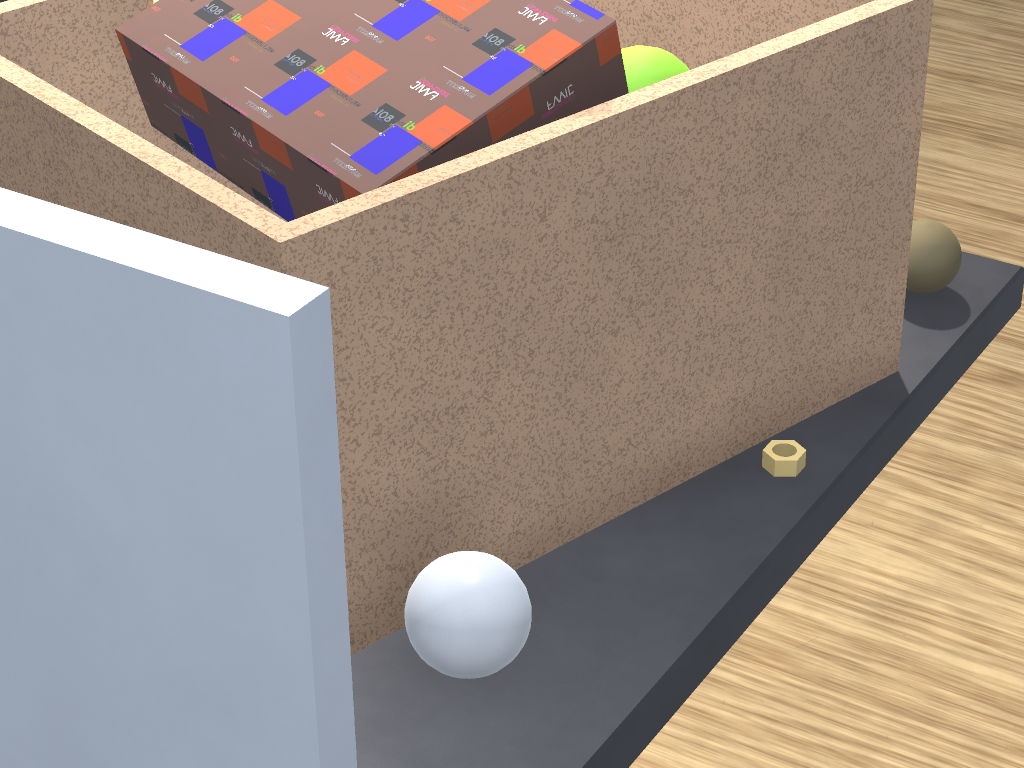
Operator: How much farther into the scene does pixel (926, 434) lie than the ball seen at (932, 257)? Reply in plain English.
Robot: Pixel (926, 434) is 1107 mm farther back.
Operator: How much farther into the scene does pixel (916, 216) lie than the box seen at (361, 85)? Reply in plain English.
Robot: Pixel (916, 216) is 1796 mm farther back.
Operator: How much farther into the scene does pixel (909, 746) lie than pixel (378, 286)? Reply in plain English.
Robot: Pixel (909, 746) is 1016 mm farther back.
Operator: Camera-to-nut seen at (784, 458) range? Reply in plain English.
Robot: The depth is 1139 mm.
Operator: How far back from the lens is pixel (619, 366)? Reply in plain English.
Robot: 1069 mm or so.
